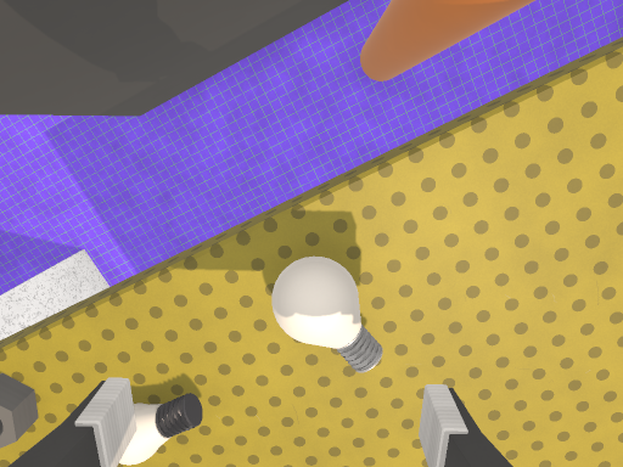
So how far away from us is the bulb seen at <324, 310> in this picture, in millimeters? 158
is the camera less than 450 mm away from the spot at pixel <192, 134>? no
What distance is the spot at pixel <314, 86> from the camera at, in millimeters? 821
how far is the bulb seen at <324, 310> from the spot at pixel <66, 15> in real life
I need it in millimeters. 357
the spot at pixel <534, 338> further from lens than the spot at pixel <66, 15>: no
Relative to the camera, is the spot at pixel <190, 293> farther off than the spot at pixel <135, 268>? no
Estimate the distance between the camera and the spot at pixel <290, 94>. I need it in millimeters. 826
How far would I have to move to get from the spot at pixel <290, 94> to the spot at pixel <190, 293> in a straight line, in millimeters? 705
